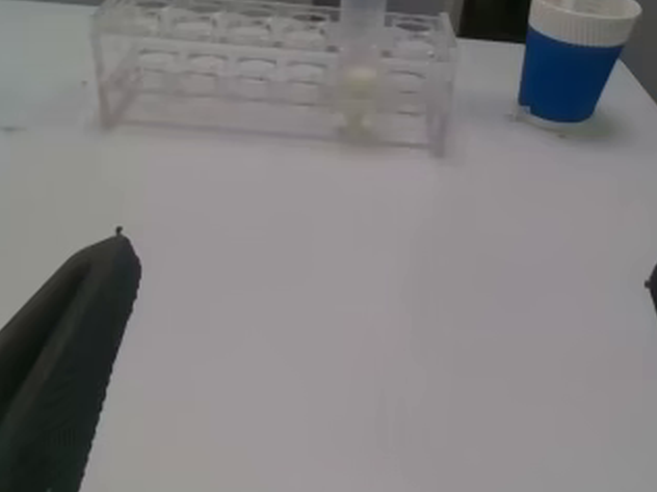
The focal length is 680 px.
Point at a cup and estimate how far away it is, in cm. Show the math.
Location: (581, 17)
Edges: (526, 50), (615, 61)
Span in the image = √((615 - 526)² + (61 - 50)²) = 90 px
Real span ≈ 6.2 cm
Distance from the camera = focal length · real span / span in the image = 680 · 6.2 / 90 = 46.8 cm
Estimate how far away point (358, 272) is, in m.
0.366
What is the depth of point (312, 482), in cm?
26.4
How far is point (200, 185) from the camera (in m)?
0.419
